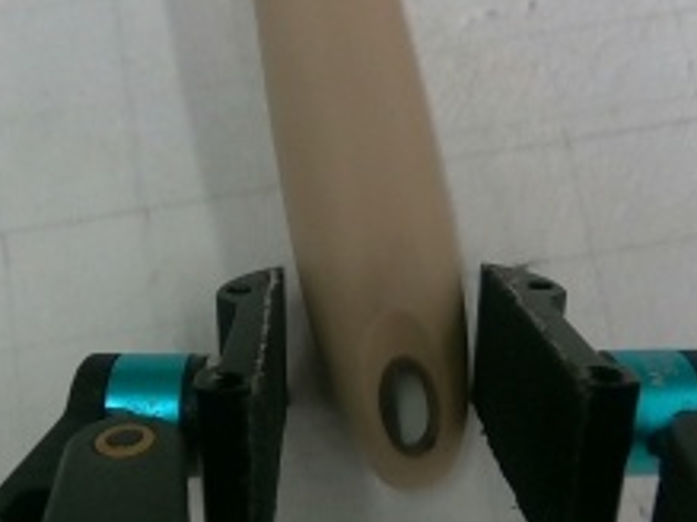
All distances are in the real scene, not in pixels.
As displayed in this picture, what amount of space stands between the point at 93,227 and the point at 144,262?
0.035 feet

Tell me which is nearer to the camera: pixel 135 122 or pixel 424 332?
pixel 424 332

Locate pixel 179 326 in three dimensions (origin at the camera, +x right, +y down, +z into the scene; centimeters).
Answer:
(-2.7, 1.1, 11.0)

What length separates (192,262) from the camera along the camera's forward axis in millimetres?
112

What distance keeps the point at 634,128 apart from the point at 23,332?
10.7cm

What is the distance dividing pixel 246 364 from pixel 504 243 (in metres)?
0.061

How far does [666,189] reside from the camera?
0.118 meters

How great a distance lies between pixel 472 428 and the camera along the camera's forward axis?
0.101m

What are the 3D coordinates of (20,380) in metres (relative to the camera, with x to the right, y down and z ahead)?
(-0.053, 0.019, 0.108)

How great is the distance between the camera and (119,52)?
119mm

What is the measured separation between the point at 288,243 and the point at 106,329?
0.107 ft

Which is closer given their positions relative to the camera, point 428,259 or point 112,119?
point 428,259

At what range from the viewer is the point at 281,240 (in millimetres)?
114

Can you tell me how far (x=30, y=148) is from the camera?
0.115 meters

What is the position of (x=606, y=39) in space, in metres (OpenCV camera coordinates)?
(0.044, -0.038, 0.123)

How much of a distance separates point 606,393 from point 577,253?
0.054 metres

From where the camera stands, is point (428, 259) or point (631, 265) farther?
point (631, 265)

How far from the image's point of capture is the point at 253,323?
76mm

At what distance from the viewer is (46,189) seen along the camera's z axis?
4.48 inches

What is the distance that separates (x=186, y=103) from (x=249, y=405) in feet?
0.229

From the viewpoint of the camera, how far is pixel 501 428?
0.085 metres
